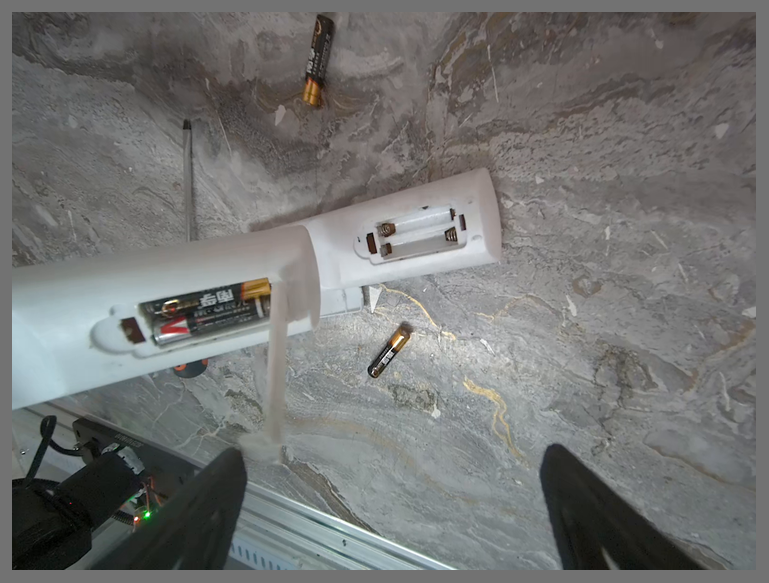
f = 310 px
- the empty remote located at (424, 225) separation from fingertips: 5 in
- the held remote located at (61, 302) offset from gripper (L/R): 4 in to the left
